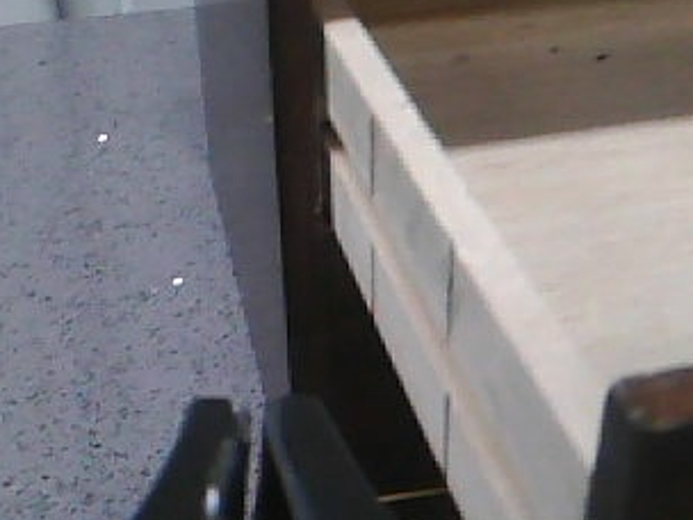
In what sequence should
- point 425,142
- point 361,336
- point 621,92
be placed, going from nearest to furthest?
1. point 425,142
2. point 361,336
3. point 621,92

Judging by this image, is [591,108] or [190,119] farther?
[190,119]

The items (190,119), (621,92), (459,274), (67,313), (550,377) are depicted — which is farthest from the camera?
(190,119)

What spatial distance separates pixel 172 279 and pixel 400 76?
0.597ft

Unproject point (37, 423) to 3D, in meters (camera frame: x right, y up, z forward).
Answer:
(-0.115, -0.061, 0.418)

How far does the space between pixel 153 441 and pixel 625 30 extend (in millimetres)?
217

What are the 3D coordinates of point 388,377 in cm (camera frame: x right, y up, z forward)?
(1.2, -3.4, 33.8)

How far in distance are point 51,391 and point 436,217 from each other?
26.4 cm

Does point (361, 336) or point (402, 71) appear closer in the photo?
point (361, 336)

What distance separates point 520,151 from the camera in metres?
0.324

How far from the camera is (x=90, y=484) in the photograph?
0.391 metres

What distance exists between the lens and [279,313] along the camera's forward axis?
0.331 m

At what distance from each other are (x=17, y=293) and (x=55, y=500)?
0.130m

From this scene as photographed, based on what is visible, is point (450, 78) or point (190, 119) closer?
point (450, 78)

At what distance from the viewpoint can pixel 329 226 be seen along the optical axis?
1.002 ft

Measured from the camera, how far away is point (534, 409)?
176 mm

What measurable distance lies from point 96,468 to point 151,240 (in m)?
0.148

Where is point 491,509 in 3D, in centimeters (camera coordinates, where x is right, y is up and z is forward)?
(2.5, -4.4, 20.7)

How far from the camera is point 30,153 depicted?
596 millimetres

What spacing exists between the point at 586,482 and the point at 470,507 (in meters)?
0.063

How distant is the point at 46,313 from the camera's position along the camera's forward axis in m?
0.474

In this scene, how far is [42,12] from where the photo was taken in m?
0.756

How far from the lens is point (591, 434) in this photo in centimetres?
16.4
